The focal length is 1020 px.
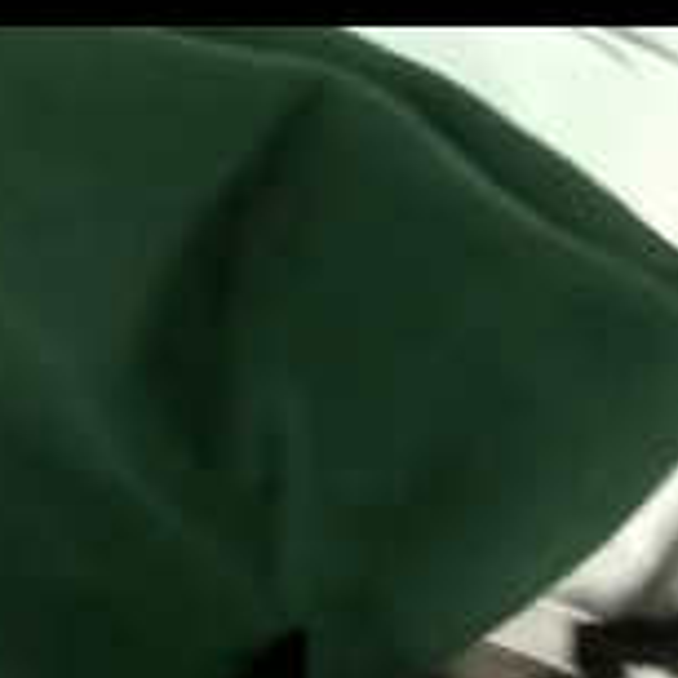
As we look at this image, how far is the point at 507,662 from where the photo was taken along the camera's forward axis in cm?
46.4

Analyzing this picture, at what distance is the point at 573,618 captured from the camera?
1.506ft

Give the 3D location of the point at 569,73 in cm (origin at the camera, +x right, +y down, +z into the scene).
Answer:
(8.5, -9.8, 39.1)

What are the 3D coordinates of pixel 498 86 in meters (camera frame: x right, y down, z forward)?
(0.059, -0.093, 0.389)

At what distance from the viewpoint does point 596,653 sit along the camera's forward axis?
46.5 cm

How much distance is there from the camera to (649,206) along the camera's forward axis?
406mm

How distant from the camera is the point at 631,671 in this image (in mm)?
469

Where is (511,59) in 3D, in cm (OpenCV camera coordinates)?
(6.3, -10.2, 38.8)

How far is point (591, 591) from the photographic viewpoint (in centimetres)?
45.5

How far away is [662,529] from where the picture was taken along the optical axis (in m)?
0.45

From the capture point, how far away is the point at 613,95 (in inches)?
15.51

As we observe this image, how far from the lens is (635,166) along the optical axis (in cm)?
40.2
